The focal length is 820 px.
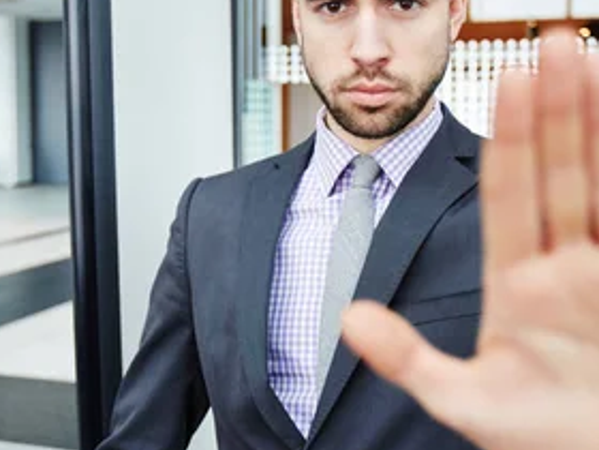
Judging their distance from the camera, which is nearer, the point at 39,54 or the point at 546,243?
the point at 546,243

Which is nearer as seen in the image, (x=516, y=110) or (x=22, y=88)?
(x=516, y=110)

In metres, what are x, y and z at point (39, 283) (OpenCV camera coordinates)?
(-2.73, 0.62, 8.47)

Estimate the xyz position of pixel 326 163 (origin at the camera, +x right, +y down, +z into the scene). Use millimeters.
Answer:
(39, -91, 1230)

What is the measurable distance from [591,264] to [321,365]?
621 millimetres

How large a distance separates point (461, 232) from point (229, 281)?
0.34 meters

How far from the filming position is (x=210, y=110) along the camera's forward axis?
2.12 metres

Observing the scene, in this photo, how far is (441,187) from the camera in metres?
1.13

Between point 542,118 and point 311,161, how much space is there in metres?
0.75

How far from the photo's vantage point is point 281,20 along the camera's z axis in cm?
1076

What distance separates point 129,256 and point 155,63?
43cm

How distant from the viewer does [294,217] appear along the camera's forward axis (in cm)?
125

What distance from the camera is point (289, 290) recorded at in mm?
1188

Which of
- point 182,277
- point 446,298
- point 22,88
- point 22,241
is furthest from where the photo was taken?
point 22,88

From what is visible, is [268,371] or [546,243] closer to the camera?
[546,243]

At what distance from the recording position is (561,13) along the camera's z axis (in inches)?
413

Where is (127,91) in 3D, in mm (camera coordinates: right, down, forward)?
(-362, -281, 1701)

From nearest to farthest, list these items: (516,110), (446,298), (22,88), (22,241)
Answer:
(516,110) < (446,298) < (22,241) < (22,88)

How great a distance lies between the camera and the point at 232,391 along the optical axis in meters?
1.17

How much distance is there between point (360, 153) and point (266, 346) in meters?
0.31

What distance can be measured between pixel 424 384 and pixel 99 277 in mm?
1125

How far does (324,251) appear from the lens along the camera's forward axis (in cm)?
120

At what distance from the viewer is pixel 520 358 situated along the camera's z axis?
61 centimetres
